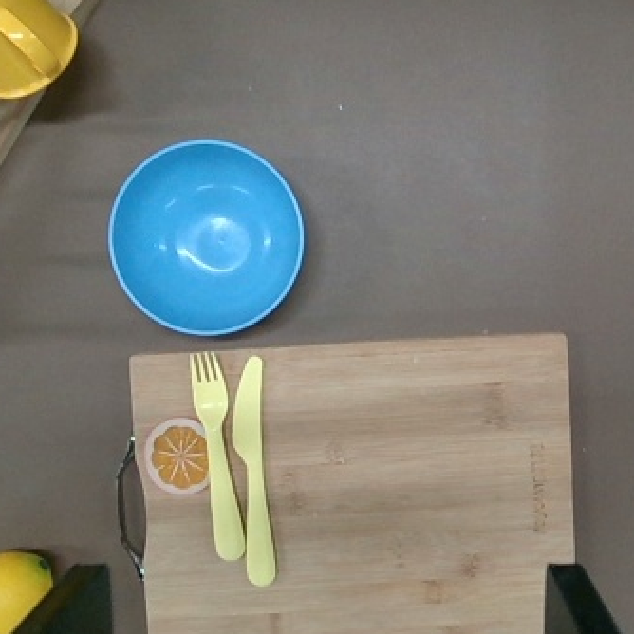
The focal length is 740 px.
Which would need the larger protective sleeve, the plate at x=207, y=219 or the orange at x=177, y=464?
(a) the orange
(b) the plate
(b) the plate
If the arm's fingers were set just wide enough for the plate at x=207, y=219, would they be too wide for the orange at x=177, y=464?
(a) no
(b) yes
(b) yes
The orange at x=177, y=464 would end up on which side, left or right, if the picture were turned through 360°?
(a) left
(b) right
(a) left
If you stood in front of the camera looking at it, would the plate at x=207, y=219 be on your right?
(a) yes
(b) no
(a) yes
